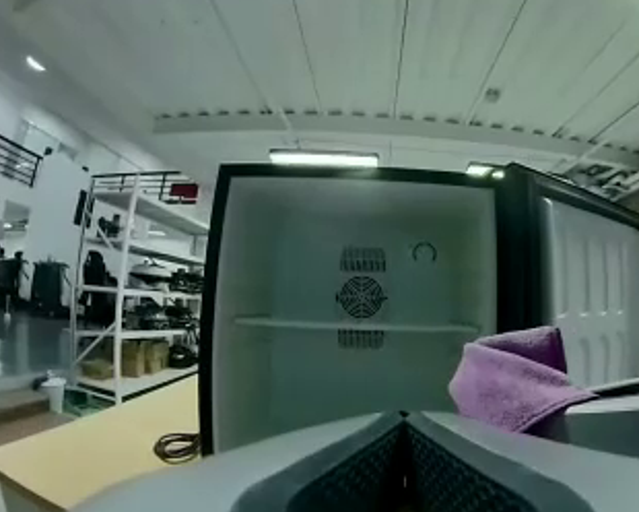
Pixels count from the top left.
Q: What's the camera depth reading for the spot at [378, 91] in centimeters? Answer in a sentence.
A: From the lens, the spot at [378, 91] is about 250 centimetres away.
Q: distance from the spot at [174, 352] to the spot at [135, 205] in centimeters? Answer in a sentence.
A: The straight-line distance between the spot at [174, 352] and the spot at [135, 205] is 166 centimetres.
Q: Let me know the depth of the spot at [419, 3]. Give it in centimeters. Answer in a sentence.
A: The spot at [419, 3] lies at roughly 154 centimetres from the camera.
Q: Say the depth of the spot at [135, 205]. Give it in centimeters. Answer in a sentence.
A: The camera's distance to the spot at [135, 205] comes out to 263 centimetres.
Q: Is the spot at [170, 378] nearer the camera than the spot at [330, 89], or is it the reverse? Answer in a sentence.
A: Of the spot at [170, 378] and the spot at [330, 89], the camera is closer to the spot at [330, 89].
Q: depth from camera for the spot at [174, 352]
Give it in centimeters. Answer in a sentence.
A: The camera sees the spot at [174, 352] at a depth of 340 centimetres.
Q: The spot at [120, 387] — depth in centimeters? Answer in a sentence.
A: In this image, the depth of the spot at [120, 387] is roughly 253 centimetres.
